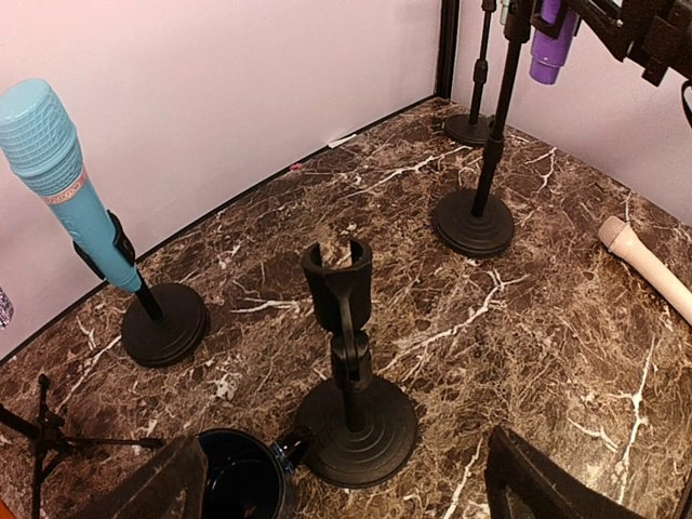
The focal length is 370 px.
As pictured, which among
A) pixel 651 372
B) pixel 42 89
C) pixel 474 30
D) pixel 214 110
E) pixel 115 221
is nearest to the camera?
pixel 42 89

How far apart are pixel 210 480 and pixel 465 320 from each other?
0.991ft

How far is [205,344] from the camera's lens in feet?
1.273

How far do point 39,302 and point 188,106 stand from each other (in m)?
0.347

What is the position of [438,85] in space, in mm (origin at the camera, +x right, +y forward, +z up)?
(245, 808, 423)

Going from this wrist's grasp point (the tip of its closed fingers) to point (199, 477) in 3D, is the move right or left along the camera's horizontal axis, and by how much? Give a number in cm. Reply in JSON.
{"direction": "left", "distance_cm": 4.2}

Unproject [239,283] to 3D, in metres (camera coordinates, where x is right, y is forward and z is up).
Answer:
(-0.119, 0.443, -0.028)

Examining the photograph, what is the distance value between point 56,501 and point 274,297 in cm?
35.2

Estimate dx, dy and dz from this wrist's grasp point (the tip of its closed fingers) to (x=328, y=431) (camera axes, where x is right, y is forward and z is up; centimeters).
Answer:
(-1.0, 20.9, -9.5)

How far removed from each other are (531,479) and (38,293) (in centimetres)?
56.8

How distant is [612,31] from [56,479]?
627 millimetres

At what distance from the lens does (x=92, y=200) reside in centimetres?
20.7

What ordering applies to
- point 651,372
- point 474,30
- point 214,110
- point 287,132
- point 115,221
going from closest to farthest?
point 115,221, point 651,372, point 214,110, point 287,132, point 474,30

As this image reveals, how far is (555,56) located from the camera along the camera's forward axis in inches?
7.78

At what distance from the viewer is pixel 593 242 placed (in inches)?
17.82

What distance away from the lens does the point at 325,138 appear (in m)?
0.659

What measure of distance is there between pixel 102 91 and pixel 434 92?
2.395 ft

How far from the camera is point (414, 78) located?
74.3cm

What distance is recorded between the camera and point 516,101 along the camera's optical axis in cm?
70.8

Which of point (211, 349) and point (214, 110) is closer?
point (211, 349)

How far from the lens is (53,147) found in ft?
0.488

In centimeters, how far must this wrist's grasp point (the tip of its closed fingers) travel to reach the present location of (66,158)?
19.9

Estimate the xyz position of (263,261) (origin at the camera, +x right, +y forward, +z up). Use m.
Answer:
(-0.093, 0.464, 0.000)

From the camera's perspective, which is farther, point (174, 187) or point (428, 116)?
point (428, 116)

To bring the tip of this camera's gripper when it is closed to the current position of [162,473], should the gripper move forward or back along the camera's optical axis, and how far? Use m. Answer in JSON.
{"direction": "back", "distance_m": 0.023}

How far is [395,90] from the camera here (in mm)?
715

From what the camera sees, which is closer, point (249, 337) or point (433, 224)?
point (249, 337)
